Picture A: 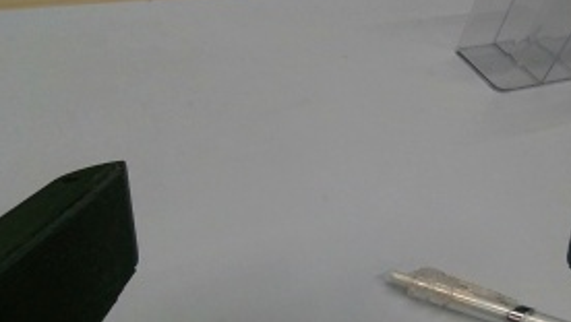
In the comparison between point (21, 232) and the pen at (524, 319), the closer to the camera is point (21, 232).
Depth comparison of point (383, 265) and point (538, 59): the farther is point (538, 59).
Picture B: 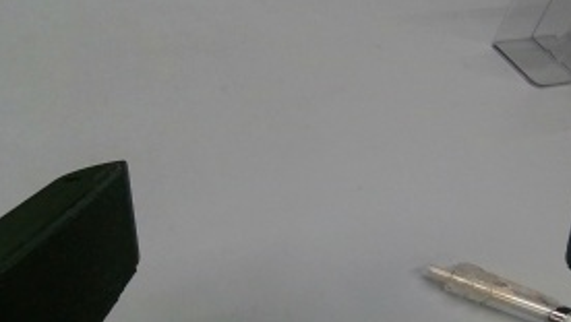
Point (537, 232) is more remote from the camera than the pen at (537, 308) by 32 millimetres.
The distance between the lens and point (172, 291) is 187 millimetres.
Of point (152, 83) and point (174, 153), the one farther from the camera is point (152, 83).
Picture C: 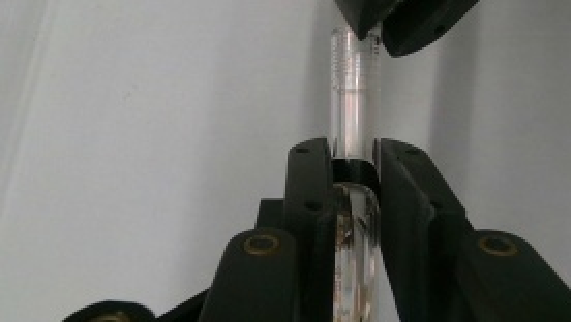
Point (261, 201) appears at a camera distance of 97 millimetres.
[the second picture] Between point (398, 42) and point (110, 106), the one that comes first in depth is point (110, 106).
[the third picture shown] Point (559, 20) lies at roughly 142 millimetres from the camera.
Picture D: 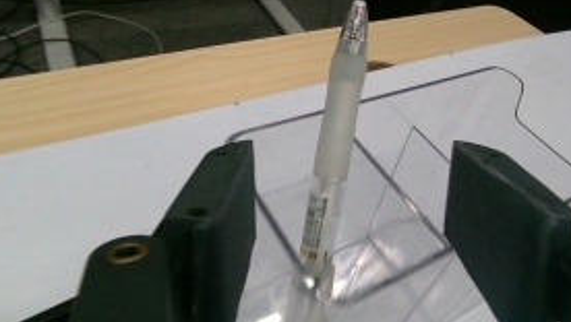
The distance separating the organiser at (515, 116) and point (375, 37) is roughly 274 millimetres.
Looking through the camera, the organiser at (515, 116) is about 181 millimetres away.
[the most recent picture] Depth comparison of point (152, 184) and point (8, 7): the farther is point (8, 7).
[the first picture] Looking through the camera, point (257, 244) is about 216 millimetres away.
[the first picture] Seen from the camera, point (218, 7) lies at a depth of 373 millimetres.
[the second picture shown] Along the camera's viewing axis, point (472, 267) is 202 millimetres out.
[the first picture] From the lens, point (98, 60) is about 308 millimetres away.
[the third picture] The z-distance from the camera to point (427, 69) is 153 millimetres.
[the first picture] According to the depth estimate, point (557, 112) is 313 millimetres from the camera.
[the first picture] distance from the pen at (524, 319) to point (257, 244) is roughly 127 millimetres
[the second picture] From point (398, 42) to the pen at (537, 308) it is 215 millimetres.
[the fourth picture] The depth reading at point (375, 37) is 436 millimetres.
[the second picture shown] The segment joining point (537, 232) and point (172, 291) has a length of 181 millimetres.
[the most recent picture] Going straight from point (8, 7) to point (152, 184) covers 1527 millimetres.
